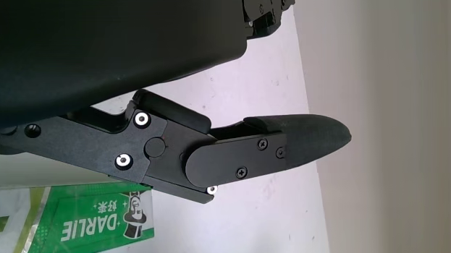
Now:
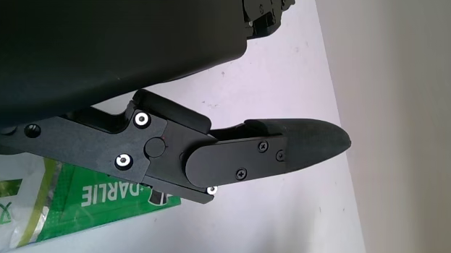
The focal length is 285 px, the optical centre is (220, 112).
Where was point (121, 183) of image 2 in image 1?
[99, 218]
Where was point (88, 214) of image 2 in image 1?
[66, 248]
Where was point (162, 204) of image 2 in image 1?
[136, 237]
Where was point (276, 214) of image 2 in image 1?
[247, 243]
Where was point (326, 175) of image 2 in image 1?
[298, 205]
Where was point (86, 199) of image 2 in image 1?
[66, 234]
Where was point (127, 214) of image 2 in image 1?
[102, 247]
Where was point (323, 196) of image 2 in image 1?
[294, 225]
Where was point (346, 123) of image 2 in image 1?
hidden
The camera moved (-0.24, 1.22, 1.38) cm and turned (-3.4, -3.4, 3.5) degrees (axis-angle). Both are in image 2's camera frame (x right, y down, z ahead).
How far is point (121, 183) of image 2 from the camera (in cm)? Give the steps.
Match in image 1: (99, 218)
Lens distortion: small
Corrected for the turn = (99, 218) rotated by (3.4, 3.4, -3.5) degrees = (127, 203)
Parallax in y = 203 − 183 = 20 px
Pixels from centre = 203 − 112 = 91 px
Depth = (focal length × move down − pixels from centre × move ahead) ÷ parallax = (285 × 1.22 − 91 × 1.38) ÷ 20 = (347.7 − 125.58) ÷ 20 = 222.12 ÷ 20 = 11.1 cm
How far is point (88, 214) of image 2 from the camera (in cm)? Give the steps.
Match in image 1: (66, 248)
Lens distortion: small
Corrected for the turn = (66, 248) rotated by (3.4, 3.4, -3.5) degrees = (98, 232)
Parallax in y = 232 − 214 = 18 px
Pixels from centre = 232 − 112 = 120 px
Depth = (focal length × move down − pixels from centre × move ahead) ÷ parallax = (285 × 1.22 − 120 × 1.38) ÷ 18 = (347.7 − 165.6) ÷ 18 = 182.1 ÷ 18 = 10.1 cm
